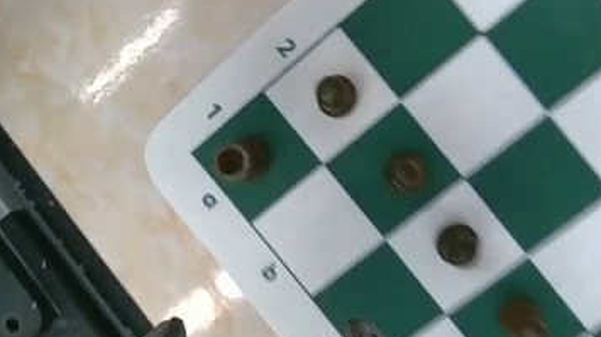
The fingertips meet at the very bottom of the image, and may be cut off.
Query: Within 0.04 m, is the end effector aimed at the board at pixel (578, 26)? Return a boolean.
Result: false
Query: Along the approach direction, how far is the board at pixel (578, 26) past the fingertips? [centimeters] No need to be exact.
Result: 13 cm
